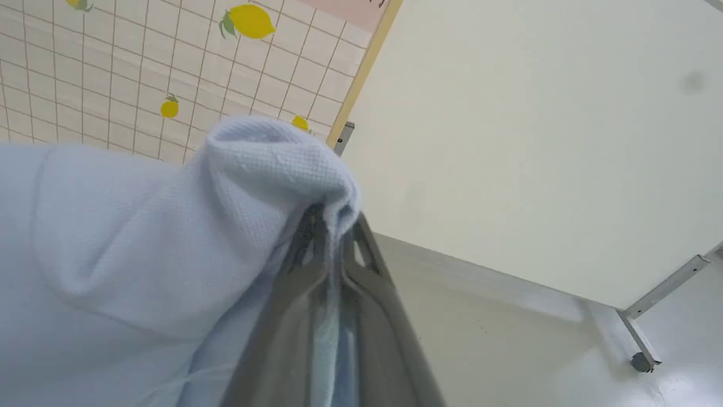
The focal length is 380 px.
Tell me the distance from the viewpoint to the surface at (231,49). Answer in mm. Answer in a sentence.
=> In camera coordinates, the surface at (231,49) has a depth of 598 millimetres.
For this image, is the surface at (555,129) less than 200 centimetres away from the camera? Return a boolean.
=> True
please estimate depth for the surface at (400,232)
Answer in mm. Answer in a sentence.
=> The surface at (400,232) lies at roughly 1106 millimetres from the camera.
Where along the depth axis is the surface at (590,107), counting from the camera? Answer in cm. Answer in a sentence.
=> The camera is separated from the surface at (590,107) by 89.4 centimetres.
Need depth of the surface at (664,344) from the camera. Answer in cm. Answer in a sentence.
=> In this image, the depth of the surface at (664,344) is roughly 141.6 centimetres.
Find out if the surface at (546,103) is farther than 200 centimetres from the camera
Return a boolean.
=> False
